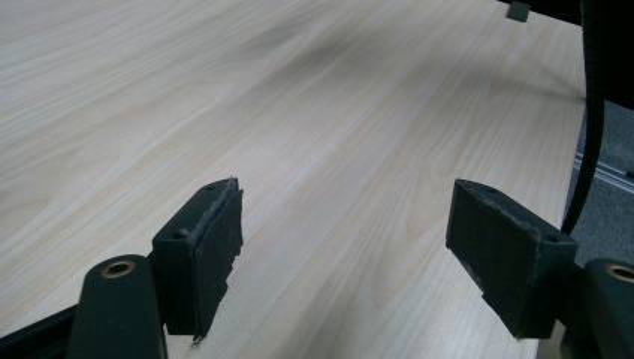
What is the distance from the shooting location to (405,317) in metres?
0.148

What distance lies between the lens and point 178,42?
0.897 ft

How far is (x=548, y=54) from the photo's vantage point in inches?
12.10

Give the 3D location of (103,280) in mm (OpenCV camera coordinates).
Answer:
(-41, 19, 61)

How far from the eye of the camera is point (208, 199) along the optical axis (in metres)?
0.082

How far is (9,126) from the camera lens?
0.663 feet

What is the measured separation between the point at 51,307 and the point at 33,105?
148mm

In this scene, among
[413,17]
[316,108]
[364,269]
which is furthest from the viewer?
[413,17]

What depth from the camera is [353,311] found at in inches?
5.84

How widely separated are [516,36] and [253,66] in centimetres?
26.5

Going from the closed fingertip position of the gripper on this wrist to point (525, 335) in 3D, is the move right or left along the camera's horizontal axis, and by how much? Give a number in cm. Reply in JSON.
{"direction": "right", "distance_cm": 3.7}

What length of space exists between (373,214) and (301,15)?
230 millimetres

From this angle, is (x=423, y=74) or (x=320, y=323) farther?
(x=423, y=74)

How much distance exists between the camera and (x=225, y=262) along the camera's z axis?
0.267 feet

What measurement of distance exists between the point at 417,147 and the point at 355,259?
9.4cm

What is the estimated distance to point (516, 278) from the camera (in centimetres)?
7.2

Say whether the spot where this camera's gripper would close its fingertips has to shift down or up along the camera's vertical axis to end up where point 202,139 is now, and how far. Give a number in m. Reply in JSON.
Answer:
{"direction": "up", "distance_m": 0.033}

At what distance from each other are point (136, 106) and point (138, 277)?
195 millimetres

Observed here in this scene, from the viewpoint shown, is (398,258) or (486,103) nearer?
(398,258)

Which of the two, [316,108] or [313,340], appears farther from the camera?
[316,108]

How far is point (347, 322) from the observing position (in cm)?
14.5

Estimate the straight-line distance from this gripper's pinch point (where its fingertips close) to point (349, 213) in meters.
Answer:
0.069

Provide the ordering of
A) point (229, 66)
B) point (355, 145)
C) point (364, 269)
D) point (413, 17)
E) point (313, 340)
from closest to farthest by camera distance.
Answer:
point (313, 340), point (364, 269), point (355, 145), point (229, 66), point (413, 17)

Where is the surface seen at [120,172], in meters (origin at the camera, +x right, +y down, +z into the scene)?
(-0.114, -0.004, 0.187)

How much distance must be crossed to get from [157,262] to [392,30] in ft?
1.024

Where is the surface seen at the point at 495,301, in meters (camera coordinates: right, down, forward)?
(0.044, 0.030, 0.079)

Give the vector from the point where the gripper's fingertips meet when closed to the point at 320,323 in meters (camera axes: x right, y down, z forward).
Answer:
(-0.008, 0.057, 0.030)
